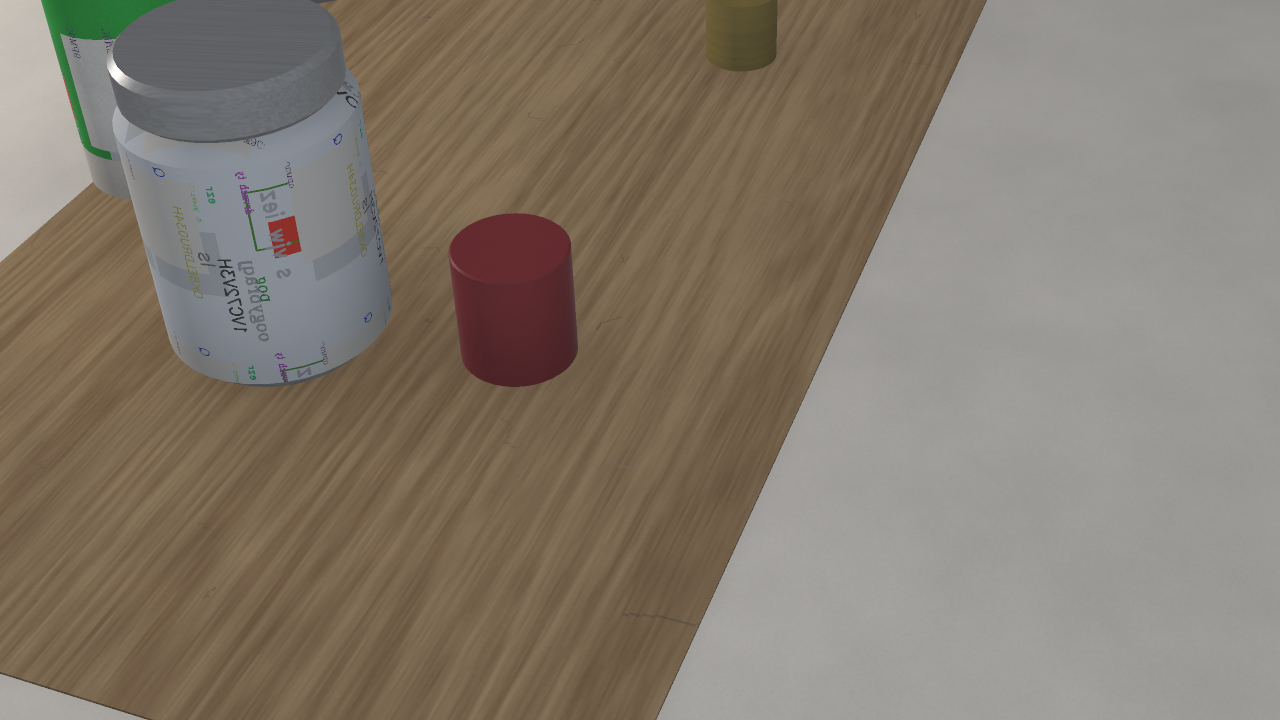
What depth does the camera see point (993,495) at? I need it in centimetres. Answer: 42.6 centimeters
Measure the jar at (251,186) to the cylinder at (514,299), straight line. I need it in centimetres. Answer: 7.6 centimeters
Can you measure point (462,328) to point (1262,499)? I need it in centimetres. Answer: 21.9 centimeters
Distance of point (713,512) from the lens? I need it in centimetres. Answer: 42.3 centimeters
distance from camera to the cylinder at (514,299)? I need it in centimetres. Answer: 44.5 centimeters
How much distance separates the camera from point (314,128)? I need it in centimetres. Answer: 42.5 centimeters
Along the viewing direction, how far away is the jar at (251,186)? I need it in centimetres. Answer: 42.0 centimeters
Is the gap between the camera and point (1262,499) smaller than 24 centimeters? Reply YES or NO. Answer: NO
